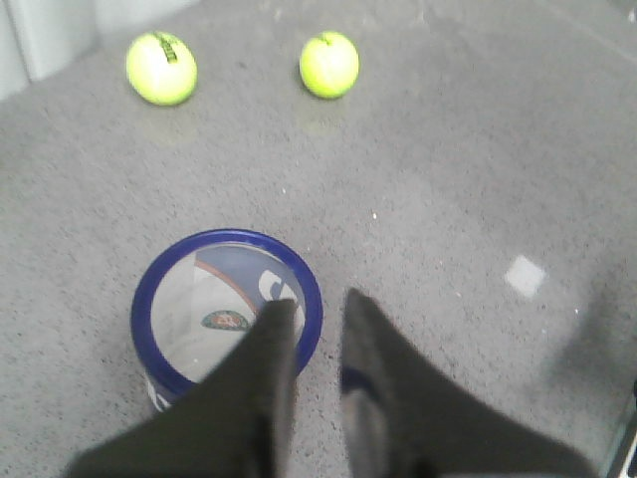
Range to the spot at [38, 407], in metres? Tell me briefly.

The depth of the spot at [38, 407] is 0.356 metres.

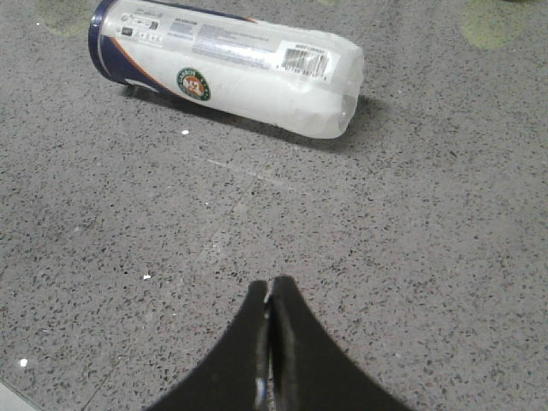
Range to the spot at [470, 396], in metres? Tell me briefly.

The depth of the spot at [470, 396] is 0.214 metres.

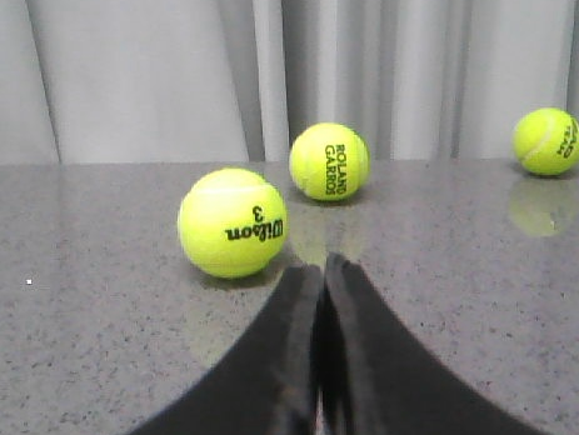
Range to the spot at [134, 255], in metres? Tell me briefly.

The depth of the spot at [134, 255] is 0.439 metres.

